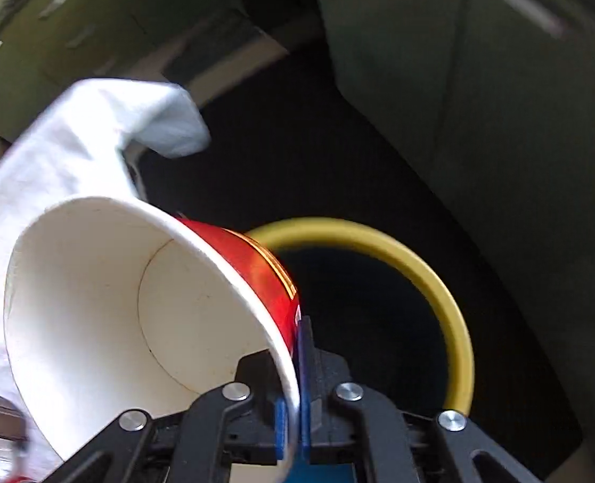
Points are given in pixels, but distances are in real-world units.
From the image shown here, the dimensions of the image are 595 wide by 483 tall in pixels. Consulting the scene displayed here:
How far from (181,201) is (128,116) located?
2.311 ft

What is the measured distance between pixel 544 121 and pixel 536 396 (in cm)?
73.4

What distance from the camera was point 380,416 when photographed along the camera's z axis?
0.067 metres

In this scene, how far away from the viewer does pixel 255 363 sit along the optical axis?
3.71 inches

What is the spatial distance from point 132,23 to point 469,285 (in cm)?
159.9

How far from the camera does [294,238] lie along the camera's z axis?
0.243 m

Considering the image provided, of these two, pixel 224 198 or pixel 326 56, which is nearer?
pixel 326 56

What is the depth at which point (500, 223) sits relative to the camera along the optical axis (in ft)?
1.950

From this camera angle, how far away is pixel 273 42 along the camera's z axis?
1.154m

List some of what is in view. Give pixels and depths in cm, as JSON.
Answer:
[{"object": "yellow-rimmed bin", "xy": [447, 313], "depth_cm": 21.1}]

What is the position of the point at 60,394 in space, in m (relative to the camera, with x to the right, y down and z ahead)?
(-0.121, 0.078, 0.122)

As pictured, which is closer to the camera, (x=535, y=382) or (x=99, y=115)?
(x=99, y=115)

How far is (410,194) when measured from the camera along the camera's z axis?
86.0 cm

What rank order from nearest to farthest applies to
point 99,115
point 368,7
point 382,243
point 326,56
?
point 382,243 → point 99,115 → point 368,7 → point 326,56

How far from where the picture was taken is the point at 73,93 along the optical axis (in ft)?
0.914

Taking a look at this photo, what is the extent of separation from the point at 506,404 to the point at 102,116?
3.332 ft

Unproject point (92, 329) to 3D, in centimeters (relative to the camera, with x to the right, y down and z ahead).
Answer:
(-10.9, 4.7, 14.5)

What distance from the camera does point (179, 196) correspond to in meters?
1.029
